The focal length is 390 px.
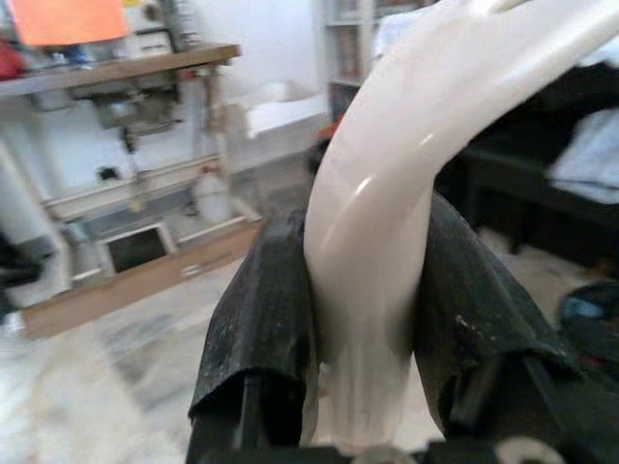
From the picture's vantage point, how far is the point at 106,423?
0.945 meters

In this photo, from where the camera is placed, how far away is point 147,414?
3.134 ft

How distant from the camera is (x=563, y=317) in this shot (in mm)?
822

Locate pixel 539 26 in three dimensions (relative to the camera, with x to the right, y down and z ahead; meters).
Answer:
(0.036, -0.032, 0.063)

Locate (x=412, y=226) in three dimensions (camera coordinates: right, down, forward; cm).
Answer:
(1.5, 0.0, 6.1)

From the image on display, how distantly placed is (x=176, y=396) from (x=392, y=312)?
1072 mm

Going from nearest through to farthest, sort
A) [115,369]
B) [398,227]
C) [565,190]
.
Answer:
[398,227]
[565,190]
[115,369]

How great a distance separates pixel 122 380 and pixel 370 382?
116.7 cm

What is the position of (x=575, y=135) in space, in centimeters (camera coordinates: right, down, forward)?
(61.2, -20.6, 92.2)

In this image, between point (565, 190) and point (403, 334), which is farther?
point (565, 190)

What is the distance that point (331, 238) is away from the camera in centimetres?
6.1

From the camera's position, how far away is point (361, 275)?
0.208 feet

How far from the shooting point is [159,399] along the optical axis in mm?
985

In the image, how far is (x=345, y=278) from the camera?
0.064 meters

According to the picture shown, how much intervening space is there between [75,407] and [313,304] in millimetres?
1192

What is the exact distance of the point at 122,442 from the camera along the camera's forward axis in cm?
90.3

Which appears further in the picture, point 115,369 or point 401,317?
point 115,369

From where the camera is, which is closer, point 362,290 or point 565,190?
point 362,290

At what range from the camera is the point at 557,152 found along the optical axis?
34.98 inches

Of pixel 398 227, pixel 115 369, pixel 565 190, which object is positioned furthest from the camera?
pixel 115 369

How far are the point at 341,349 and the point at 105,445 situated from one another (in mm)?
1074
